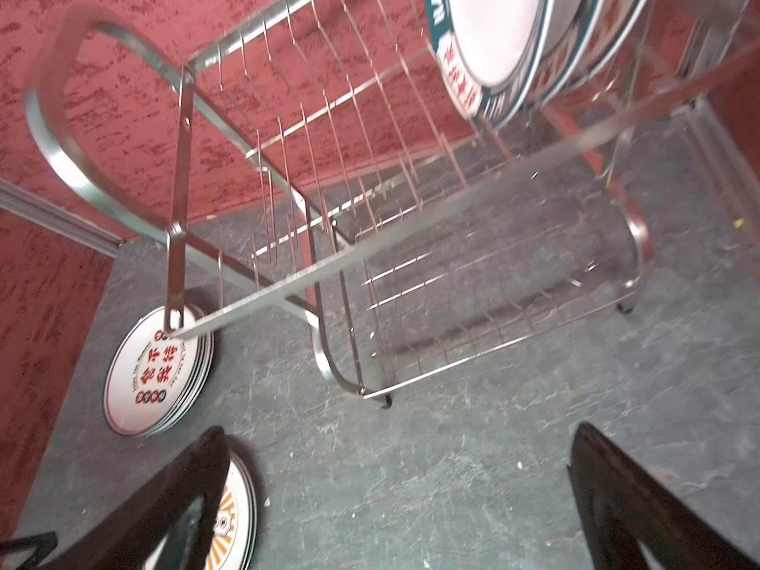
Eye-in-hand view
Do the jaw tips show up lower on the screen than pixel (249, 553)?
no

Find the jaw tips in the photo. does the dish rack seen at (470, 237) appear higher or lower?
higher

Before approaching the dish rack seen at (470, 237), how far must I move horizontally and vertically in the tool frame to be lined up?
right by 0.110 m, down by 0.124 m

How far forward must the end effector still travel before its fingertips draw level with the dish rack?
0.409 m

